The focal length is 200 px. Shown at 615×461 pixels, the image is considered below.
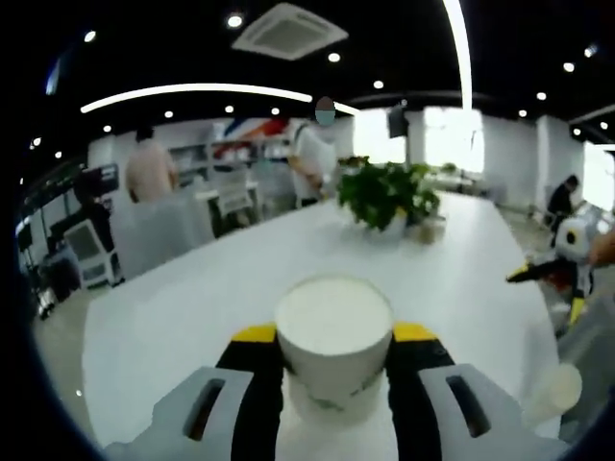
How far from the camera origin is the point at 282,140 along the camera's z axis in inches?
204.88

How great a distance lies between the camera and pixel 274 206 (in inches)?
72.68

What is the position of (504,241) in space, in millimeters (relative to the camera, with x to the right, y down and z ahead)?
(768, 22, 645)

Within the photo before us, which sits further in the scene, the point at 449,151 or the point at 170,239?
the point at 449,151

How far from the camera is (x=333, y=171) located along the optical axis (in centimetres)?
140.1

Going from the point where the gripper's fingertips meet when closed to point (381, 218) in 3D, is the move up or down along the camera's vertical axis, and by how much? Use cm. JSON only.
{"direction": "up", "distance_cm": 11.0}

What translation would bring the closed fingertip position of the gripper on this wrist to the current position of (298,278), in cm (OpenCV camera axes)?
(-7.7, 6.0, 41.2)

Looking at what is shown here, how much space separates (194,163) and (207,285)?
4635mm

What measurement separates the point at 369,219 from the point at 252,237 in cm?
48.9

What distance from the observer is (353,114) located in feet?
18.228

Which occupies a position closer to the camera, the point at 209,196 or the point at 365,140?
the point at 209,196

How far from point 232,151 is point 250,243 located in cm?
479.6

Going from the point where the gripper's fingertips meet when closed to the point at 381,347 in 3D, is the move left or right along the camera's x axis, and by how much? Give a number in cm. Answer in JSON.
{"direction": "right", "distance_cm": 2.3}

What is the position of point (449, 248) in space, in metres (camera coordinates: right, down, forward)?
(0.429, 0.041, 0.639)

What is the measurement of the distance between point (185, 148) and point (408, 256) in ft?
16.409

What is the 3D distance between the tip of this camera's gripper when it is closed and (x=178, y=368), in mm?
351

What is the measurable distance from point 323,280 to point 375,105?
6.346 metres

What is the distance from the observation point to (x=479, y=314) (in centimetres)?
33.5

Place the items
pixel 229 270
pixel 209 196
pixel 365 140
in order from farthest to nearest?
pixel 365 140, pixel 209 196, pixel 229 270

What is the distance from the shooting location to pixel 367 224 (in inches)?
27.32

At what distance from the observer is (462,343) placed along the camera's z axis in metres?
0.279

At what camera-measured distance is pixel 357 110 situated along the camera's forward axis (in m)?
5.355

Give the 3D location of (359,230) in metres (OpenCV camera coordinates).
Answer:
(0.130, -0.023, 0.840)

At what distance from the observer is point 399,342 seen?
0.250ft

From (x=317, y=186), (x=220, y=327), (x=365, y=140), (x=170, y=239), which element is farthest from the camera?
(x=365, y=140)

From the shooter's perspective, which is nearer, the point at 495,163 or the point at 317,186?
the point at 317,186
